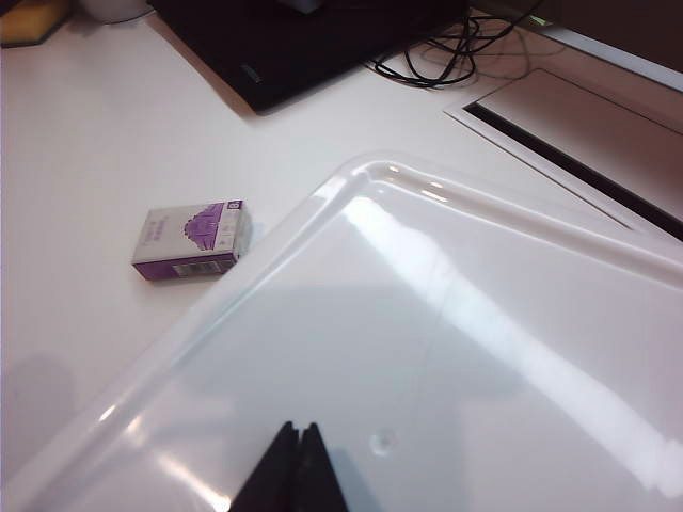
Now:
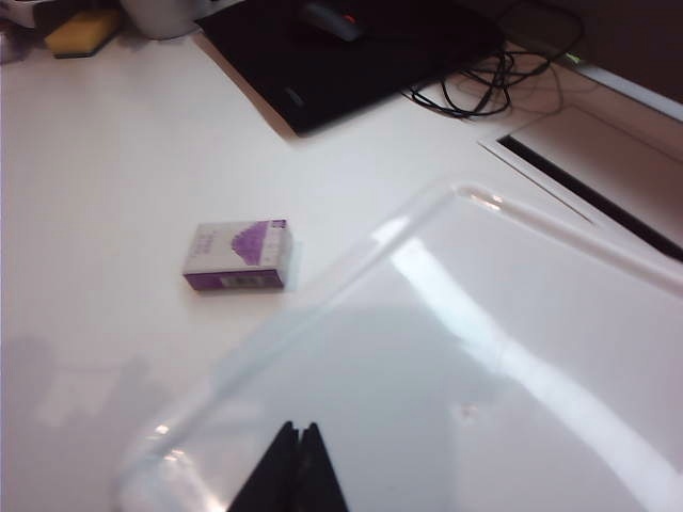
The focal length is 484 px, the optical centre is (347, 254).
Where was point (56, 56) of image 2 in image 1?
[2, 45]
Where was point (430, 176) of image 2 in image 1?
[395, 149]
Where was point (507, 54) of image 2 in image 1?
[471, 20]
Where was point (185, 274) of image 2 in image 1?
[134, 264]
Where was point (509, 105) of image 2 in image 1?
[475, 71]
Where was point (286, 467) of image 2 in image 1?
on the gripper
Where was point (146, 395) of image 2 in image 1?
[97, 394]
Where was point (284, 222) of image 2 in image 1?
[240, 203]
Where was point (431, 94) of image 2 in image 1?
[395, 64]
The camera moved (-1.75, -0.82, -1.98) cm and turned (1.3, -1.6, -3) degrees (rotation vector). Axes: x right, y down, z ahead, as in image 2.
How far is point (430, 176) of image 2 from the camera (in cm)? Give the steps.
Same point in image 1: (395, 149)
Lens distortion: small
Without the rotation = (395, 149) rotated by (-1.3, 1.6, 3) degrees = (414, 163)
Parallax in x = 414 - 430 = -16 px
Pixels from centre = 414 - 347 = 67 px
Depth = (focal length * move right - pixels from centre * move ahead) / parallax = (484 * (-1.75) - 67 * (-1.98)) / (-16) = (-847 - (-132.66)) / (-16) = -714.34 / (-16) = 44.6 cm
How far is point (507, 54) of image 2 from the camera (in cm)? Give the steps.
Same point in image 1: (471, 20)
Lens distortion: small
Without the rotation = (471, 20) rotated by (-1.3, 1.6, 3) degrees = (496, 39)
Parallax in y = 39 - 54 = -15 px
Pixels from centre = 39 - 254 = -215 px
Depth = (focal length * move down - pixels from centre * move ahead) / parallax = (484 * (-0.82) - (-215) * (-1.98)) / (-15) = (-396.88 - 425.7) / (-15) = -822.58 / (-15) = 54.8 cm
